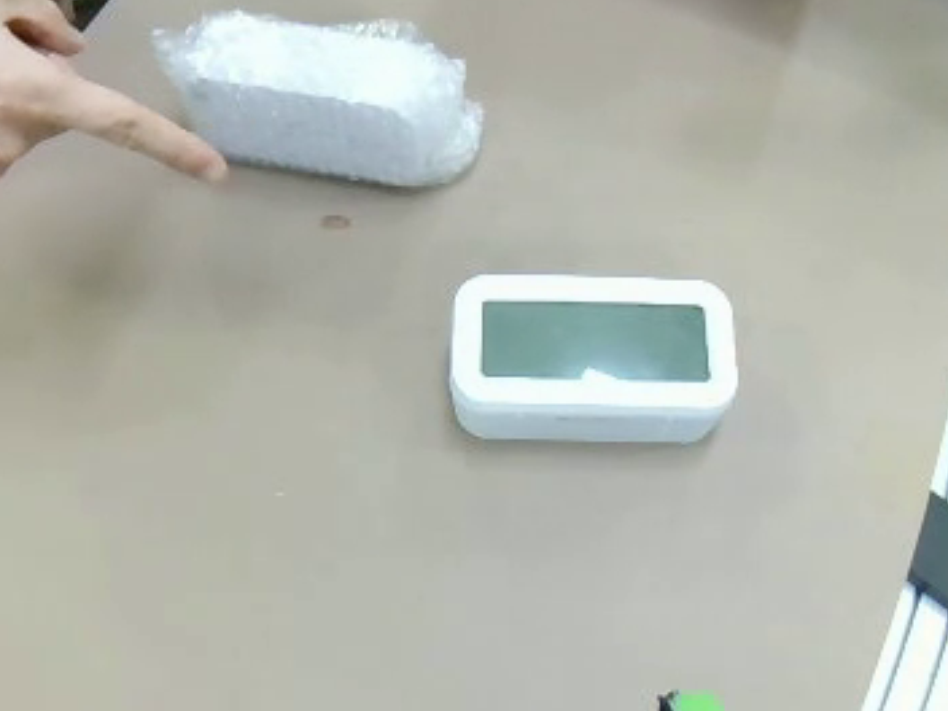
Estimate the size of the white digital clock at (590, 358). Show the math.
Real size ≈ 13.6 cm
Edge pixels: (451, 358), (733, 358)
Apparent size = 733 - 451 = 282 px
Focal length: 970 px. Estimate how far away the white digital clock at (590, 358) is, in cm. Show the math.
Distance from the camera = focal length × real size / apparent size = 970 × 13.6 / 282 = 46.8 cm
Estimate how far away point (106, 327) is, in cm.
53.5
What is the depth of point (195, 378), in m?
0.517
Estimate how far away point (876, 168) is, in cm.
51.0
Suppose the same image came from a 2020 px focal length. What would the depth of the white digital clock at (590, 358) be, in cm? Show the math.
Distance from the camera = focal length × real size / apparent size = 2020 × 13.6 / 282 = 97.4 cm
